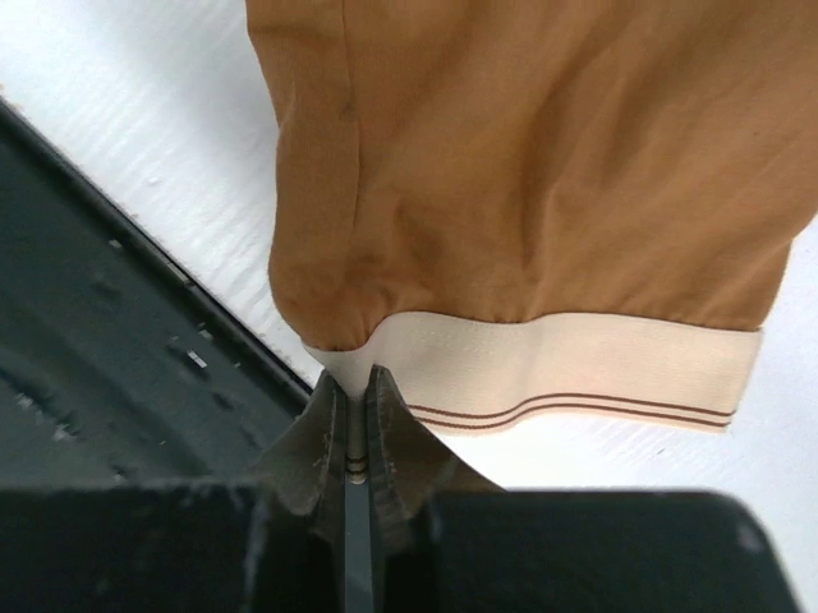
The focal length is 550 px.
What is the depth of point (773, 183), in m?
0.157
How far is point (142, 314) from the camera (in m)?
0.180
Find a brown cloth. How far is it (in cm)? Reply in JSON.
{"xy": [563, 153], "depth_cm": 15.4}
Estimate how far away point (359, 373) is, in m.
0.134
